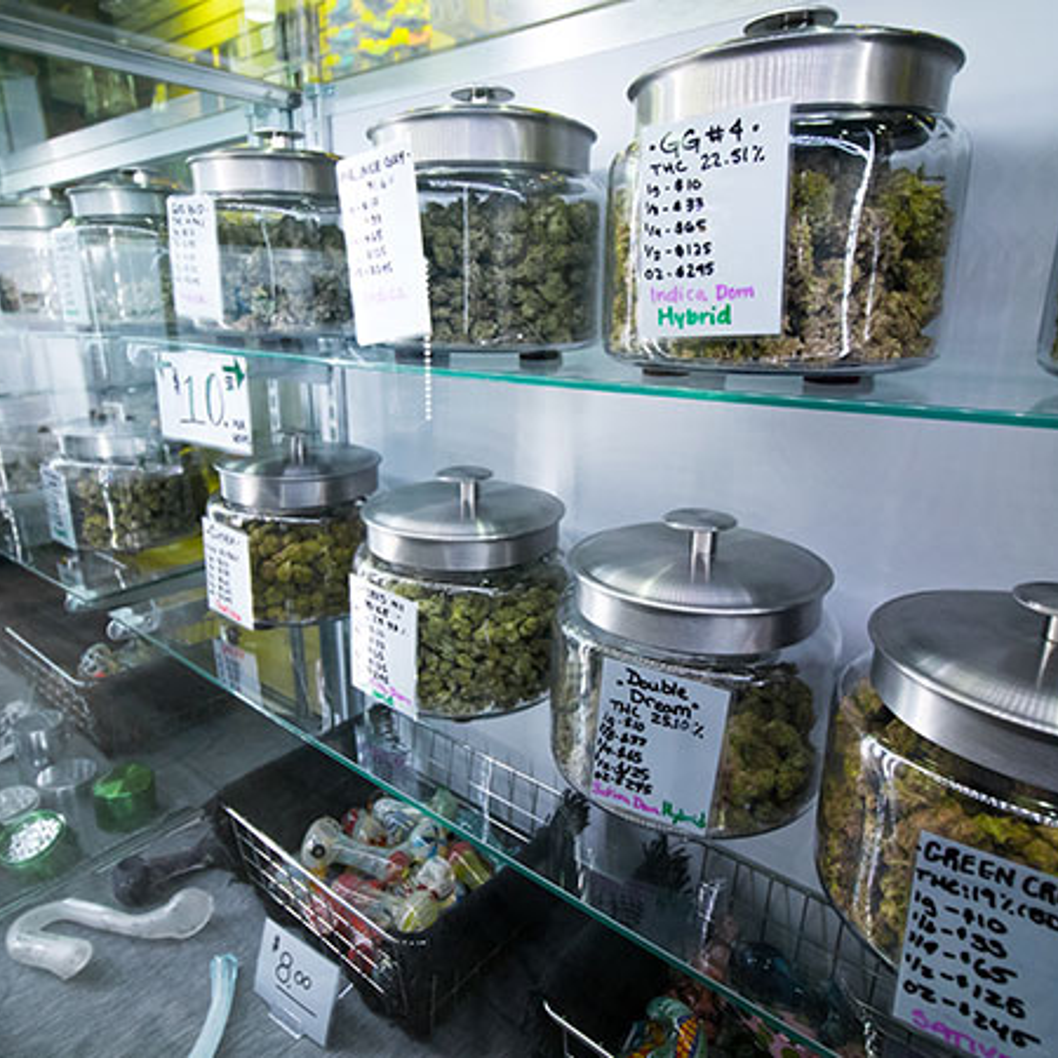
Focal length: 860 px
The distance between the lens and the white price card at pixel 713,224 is 0.426 m.
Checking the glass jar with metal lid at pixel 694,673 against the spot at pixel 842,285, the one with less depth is the spot at pixel 842,285.
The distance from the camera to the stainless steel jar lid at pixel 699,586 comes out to 0.489 m.
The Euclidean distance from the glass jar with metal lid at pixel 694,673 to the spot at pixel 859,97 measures 0.298 m.
